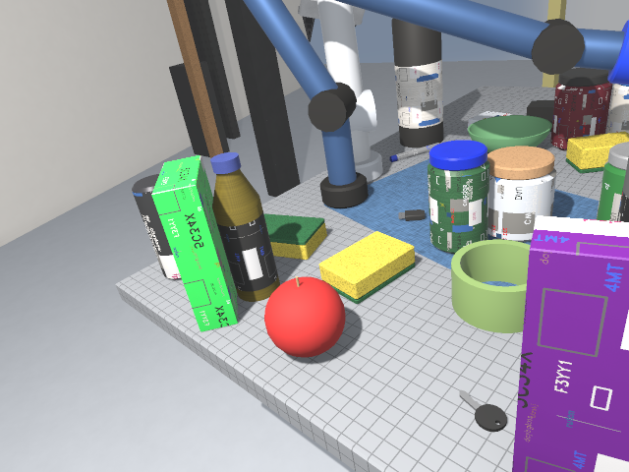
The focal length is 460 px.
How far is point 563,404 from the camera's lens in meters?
0.267

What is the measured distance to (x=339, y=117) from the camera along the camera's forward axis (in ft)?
2.139

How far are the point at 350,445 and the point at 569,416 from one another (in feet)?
0.524

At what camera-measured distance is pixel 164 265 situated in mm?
601

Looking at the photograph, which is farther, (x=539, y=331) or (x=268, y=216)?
(x=268, y=216)

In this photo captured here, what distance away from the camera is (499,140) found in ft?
2.499

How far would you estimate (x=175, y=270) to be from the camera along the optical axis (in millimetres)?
601

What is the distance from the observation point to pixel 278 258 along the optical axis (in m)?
0.621

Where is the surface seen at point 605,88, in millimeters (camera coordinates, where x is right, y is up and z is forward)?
(455, 231, 717)

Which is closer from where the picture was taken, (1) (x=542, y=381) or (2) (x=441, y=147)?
(1) (x=542, y=381)

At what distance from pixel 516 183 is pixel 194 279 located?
14.73 inches

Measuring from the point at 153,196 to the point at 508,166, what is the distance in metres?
0.387

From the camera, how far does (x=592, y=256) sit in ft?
0.713

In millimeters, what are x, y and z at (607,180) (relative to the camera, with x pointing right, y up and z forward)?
(332, 63, 519)

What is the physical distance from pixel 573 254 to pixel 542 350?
0.065 meters

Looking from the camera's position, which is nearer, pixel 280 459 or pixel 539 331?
pixel 539 331

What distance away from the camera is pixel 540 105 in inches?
34.30
